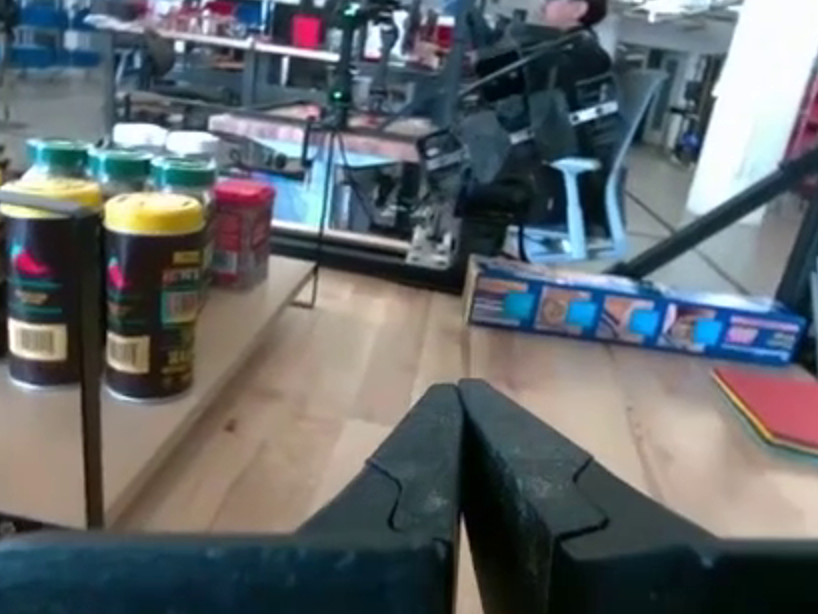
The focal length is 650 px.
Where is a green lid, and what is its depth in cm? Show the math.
Position in the image: (187, 173)
Opposite edges: (153, 173), (217, 173)
Apparent size = 217 - 153 = 64 px
Real size ≈ 4.3 cm
Distance = focal length × real size / apparent size = 650 × 4.3 / 64 = 43.7 cm
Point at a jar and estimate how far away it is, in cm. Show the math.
Position in the image: (59, 157)
Opposite edges: (31, 158), (87, 158)
Apparent size = 87 - 31 = 56 px
Real size ≈ 3.8 cm
Distance = focal length × real size / apparent size = 650 × 3.8 / 56 = 44.1 cm
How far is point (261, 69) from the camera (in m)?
3.645
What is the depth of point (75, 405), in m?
0.354
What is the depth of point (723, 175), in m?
3.915
